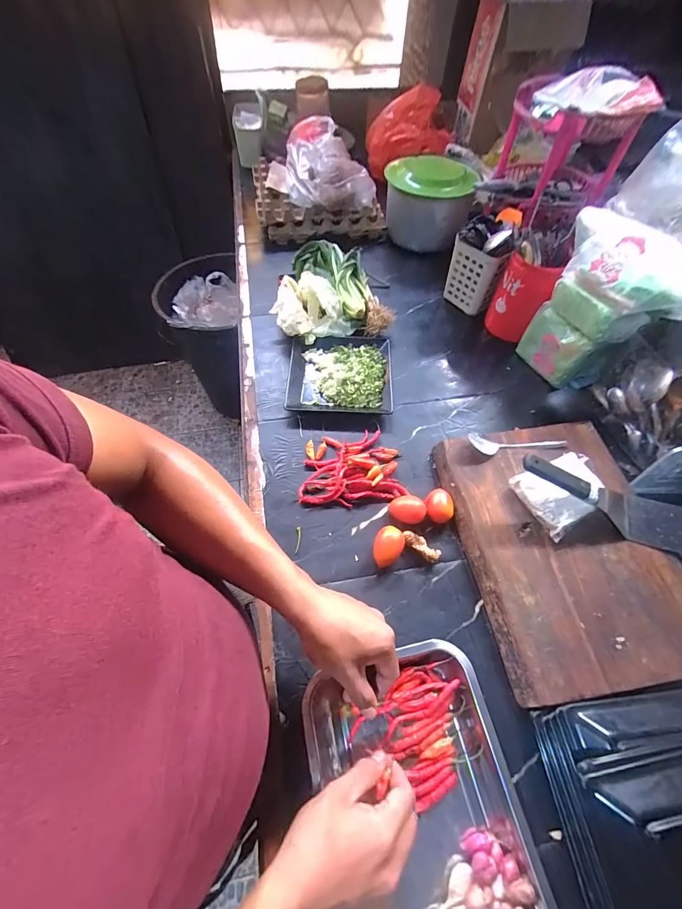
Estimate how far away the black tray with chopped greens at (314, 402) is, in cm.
69.3
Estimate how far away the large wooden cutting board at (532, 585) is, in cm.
52.7
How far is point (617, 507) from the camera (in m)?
0.48
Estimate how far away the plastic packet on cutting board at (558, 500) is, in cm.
52.8
